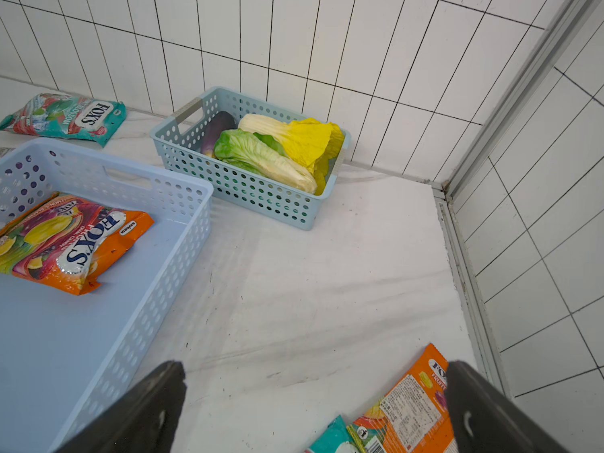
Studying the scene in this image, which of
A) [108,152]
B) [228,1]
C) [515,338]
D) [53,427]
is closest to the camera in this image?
[53,427]

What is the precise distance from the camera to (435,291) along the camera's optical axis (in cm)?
42.6

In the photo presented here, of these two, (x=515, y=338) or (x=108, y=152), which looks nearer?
(x=515, y=338)

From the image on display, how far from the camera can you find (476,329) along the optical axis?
419mm

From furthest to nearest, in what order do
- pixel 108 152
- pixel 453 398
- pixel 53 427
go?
pixel 108 152, pixel 53 427, pixel 453 398

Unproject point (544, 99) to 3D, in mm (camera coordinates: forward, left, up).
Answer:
(418, -396, 193)

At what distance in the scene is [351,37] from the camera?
466 mm

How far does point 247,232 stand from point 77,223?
0.219 meters

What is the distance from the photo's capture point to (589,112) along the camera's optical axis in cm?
34.1

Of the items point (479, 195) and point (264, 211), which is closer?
point (264, 211)

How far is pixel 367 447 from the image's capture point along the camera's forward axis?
27.3 cm

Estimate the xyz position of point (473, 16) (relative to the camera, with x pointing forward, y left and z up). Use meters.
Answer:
(0.410, -0.273, 0.311)

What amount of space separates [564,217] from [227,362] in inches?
18.72

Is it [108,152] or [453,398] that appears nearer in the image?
[453,398]

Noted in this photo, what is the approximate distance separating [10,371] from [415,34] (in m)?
0.669

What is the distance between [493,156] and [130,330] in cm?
63.7

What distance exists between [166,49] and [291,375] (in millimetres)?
600

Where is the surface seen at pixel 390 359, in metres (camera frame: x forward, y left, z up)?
(0.352, -0.117, -0.162)

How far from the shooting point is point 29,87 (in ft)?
1.960

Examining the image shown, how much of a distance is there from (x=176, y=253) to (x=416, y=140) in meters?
0.509

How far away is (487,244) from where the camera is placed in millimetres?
498

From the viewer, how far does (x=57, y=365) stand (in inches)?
11.45

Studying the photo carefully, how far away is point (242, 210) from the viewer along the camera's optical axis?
0.469 m
